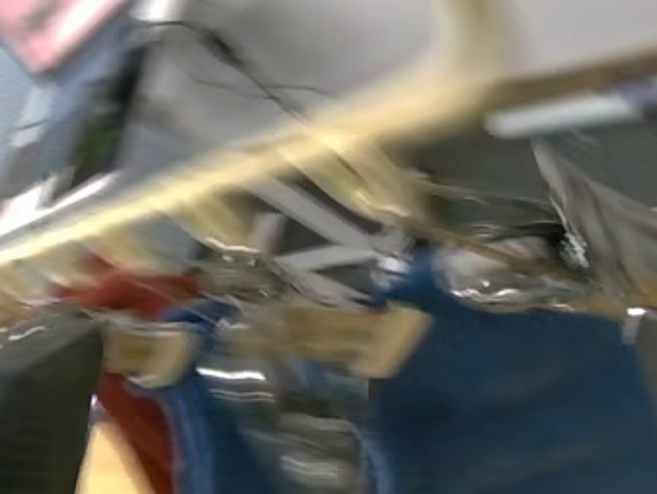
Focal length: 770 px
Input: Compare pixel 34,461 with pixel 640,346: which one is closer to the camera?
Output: Pixel 34,461
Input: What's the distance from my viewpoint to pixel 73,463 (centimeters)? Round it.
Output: 9cm
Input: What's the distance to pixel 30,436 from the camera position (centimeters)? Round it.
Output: 8cm
